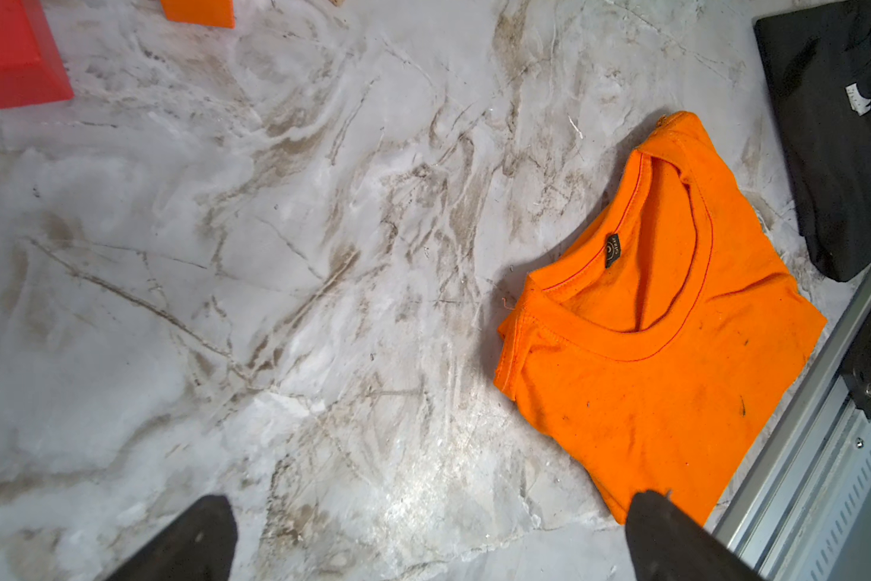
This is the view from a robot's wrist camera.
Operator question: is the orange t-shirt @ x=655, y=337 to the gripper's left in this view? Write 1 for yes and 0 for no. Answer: 0
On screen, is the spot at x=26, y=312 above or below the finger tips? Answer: Above
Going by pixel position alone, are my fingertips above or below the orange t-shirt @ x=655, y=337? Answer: Below
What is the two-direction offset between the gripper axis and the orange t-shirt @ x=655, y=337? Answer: Right by 15.8cm, down by 7.3cm
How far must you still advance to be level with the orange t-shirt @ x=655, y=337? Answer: About 17.7cm
